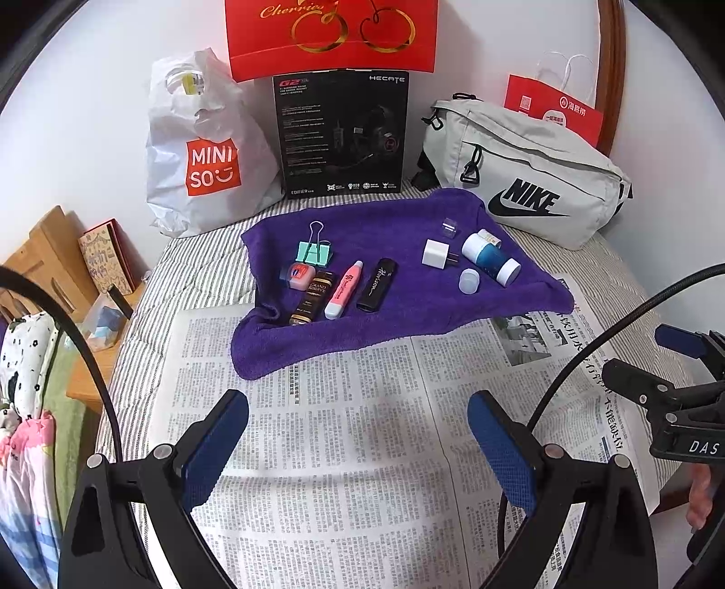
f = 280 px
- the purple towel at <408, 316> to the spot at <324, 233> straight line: 19.5 centimeters
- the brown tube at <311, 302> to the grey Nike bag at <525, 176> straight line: 37.7 centimeters
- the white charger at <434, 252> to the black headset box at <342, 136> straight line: 25.3 centimeters
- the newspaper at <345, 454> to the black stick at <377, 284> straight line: 17.9 centimeters
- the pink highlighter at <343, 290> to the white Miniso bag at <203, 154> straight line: 28.6 centimeters
